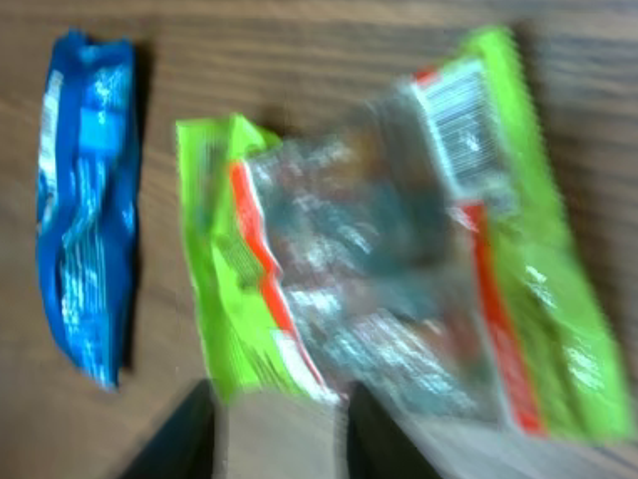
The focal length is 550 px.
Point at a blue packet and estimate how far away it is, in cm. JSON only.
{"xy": [91, 151], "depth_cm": 25.2}
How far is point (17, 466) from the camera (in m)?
0.414
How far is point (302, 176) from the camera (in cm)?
18.1
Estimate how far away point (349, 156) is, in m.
0.175
